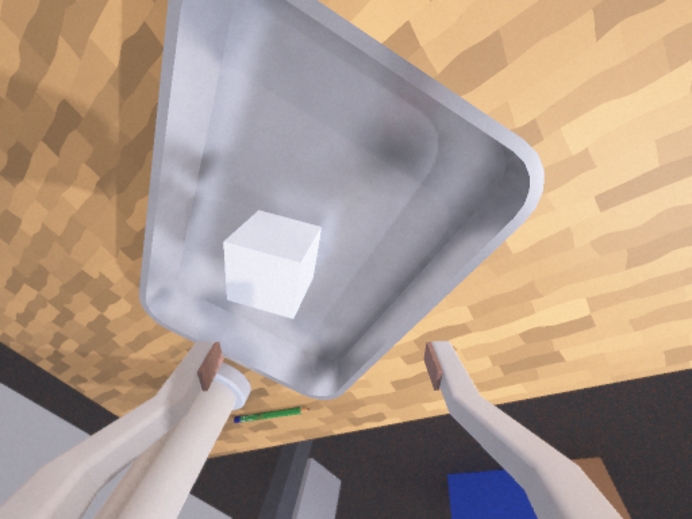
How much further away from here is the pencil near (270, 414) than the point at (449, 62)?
about 9.9 inches
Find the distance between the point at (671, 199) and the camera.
about 7.2 inches
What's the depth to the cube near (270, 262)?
about 7.8 inches
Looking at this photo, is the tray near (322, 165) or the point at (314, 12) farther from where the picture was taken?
the tray near (322, 165)
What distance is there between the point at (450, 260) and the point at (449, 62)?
about 4.8 inches
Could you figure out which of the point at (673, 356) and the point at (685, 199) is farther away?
the point at (673, 356)
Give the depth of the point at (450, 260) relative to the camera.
about 8.1 inches
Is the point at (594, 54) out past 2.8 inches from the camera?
yes
